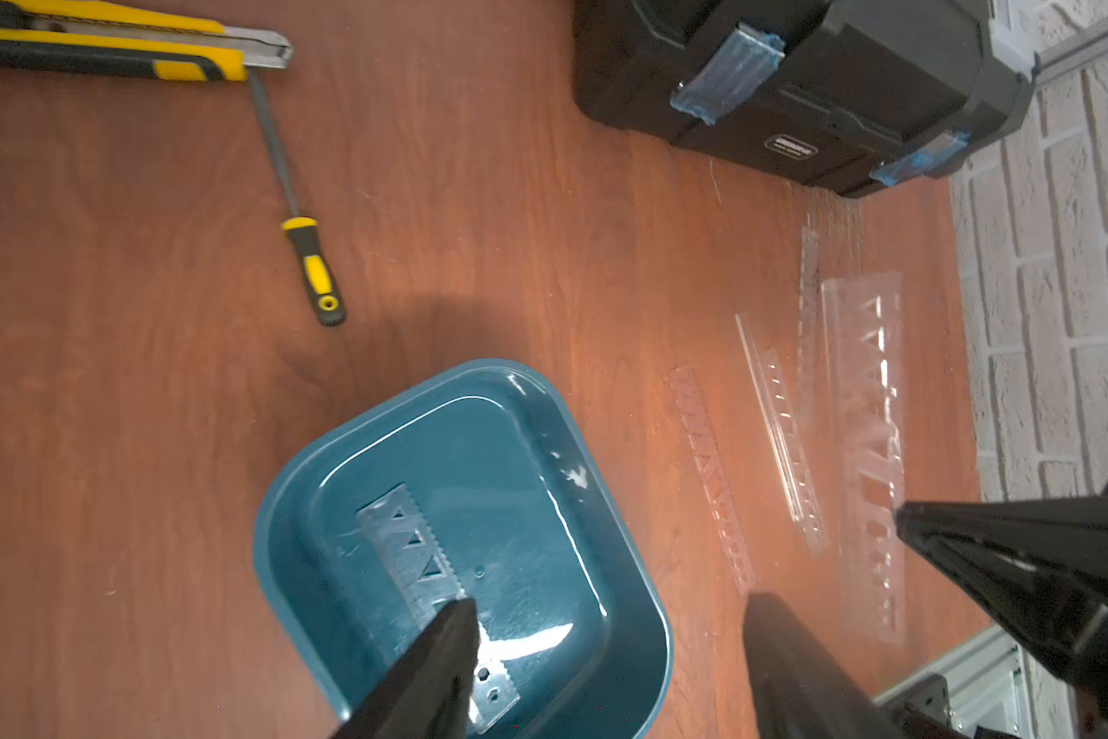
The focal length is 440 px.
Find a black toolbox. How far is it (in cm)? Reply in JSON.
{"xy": [847, 55], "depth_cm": 30.7}
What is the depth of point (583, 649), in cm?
32.8
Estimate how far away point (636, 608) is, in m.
0.316
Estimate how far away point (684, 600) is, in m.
0.380
